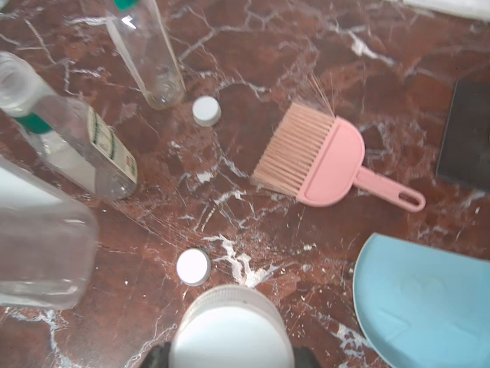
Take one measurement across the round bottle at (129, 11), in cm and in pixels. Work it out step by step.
Physical size ≈ 5.9 cm
Edge pixels: (106, 21), (156, 2)
Apparent size = √((156 − 106)² + (21 − 2)²) = 53 px
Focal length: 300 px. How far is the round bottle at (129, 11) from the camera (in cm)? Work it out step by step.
Distance = focal length × physical size / apparent size = 300 × 5.9 / 53 = 33.4 cm
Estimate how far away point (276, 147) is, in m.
0.39
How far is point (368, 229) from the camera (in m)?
0.35
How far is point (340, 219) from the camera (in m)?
0.36
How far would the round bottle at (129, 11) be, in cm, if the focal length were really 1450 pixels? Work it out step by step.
Distance = focal length × physical size / apparent size = 1450 × 5.9 / 53 = 161.4 cm
